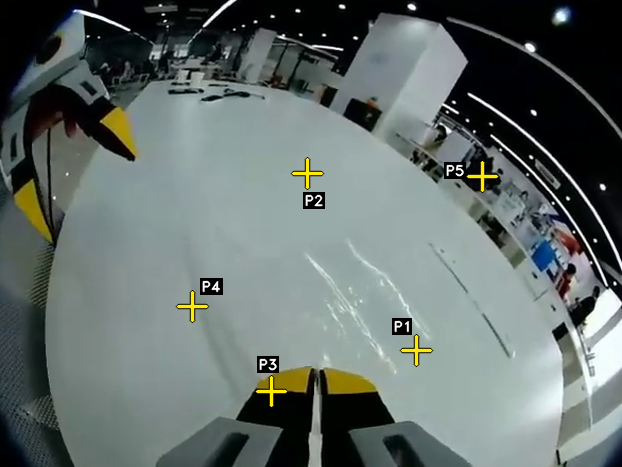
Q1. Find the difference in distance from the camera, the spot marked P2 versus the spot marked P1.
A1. By about 21.5 cm.

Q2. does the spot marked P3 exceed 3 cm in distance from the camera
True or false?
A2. true

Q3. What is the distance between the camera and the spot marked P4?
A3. 16.0 cm or so.

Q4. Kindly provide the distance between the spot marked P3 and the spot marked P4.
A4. roughly 11.9 cm

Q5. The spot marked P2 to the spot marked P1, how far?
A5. 34.9 cm or so.

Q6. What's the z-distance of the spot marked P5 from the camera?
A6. 169.9 cm, roughly.

